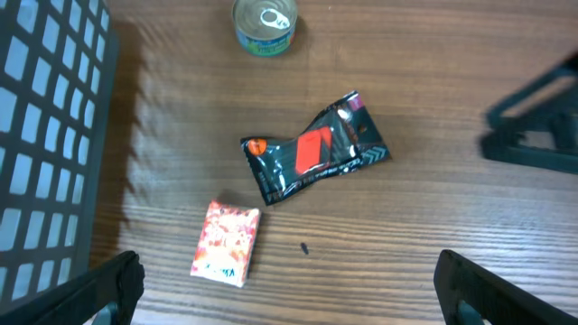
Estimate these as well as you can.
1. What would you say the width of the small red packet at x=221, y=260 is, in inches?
I'd say 1.9 in.
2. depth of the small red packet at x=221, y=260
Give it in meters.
The camera is 0.270 m from the small red packet at x=221, y=260.
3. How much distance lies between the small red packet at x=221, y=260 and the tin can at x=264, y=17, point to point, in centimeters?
They're about 26.7 cm apart.
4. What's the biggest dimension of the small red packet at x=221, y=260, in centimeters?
close to 6.9 cm
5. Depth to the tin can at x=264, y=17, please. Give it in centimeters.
Its depth is about 33.5 cm.
